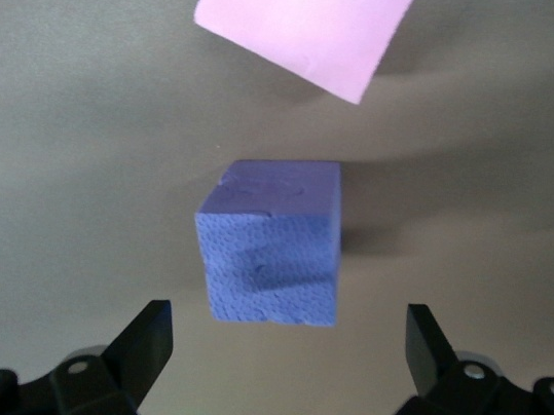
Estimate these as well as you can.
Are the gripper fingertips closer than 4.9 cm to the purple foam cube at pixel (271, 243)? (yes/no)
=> Yes.
